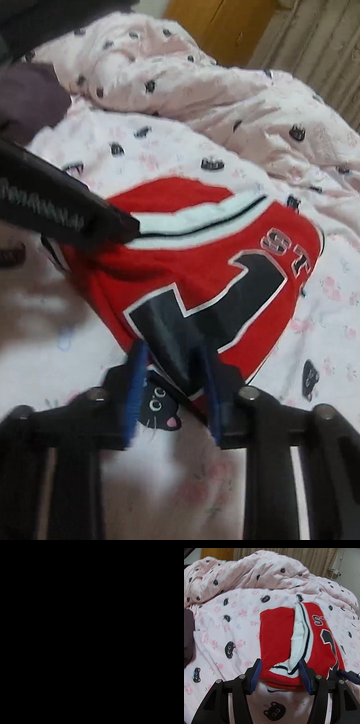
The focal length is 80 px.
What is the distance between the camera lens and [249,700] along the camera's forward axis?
9.1 cm

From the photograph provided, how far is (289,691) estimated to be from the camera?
10.4 centimetres

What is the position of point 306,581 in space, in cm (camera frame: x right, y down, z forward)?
(15.4, -26.0, 30.9)

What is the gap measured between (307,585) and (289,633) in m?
0.294

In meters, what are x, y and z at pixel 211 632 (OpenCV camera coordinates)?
(-0.154, -0.010, 0.169)

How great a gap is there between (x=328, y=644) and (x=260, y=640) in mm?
136

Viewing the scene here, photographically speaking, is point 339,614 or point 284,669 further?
point 339,614

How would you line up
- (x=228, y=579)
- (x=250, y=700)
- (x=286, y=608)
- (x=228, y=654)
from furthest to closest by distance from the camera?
(x=228, y=579) → (x=286, y=608) → (x=228, y=654) → (x=250, y=700)

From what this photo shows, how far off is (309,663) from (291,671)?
34 mm

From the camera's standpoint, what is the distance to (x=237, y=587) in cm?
31.6

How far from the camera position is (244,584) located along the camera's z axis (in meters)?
0.316

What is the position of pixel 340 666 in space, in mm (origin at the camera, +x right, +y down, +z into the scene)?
(142, 62, 119)

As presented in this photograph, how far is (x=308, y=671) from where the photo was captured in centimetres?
8.3

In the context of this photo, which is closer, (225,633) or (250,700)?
(250,700)

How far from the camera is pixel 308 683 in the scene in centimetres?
6.6

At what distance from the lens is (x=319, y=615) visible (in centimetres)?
19.8

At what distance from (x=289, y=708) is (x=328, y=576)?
2.328 metres

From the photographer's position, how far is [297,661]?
0.118m

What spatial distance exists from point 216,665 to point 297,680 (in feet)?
0.455

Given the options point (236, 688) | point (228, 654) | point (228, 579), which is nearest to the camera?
point (236, 688)

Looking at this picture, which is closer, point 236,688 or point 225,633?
point 236,688

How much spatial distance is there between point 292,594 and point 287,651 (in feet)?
0.730

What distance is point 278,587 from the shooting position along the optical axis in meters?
0.307
